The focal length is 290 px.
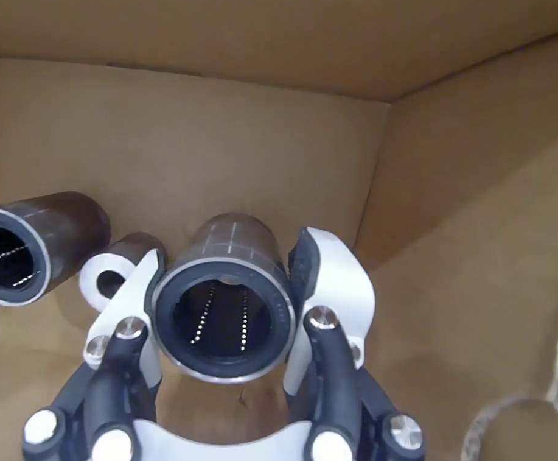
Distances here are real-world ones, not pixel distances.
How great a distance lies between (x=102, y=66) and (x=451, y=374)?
0.756 feet

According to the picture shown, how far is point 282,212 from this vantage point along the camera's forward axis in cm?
19.5

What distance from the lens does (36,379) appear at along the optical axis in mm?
175

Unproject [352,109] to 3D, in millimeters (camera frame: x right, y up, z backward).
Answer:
(42, 71, -184)

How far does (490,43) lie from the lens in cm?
9.4

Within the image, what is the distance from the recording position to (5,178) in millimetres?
171

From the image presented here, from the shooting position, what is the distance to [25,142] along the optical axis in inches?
6.60

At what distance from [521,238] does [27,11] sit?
0.18 meters

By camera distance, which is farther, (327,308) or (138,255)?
(138,255)

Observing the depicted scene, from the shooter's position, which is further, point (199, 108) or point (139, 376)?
point (199, 108)

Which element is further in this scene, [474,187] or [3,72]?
[3,72]

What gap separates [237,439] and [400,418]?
154mm

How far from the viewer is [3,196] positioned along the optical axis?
0.17m

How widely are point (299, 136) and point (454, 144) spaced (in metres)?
0.09

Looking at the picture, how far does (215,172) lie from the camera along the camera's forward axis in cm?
18.5

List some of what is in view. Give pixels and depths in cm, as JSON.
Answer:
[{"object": "cylinder", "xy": [235, 241], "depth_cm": 10.5}]

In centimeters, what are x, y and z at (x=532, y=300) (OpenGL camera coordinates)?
(6.5, -1.8, -7.8)

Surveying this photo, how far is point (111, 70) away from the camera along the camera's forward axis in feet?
0.54
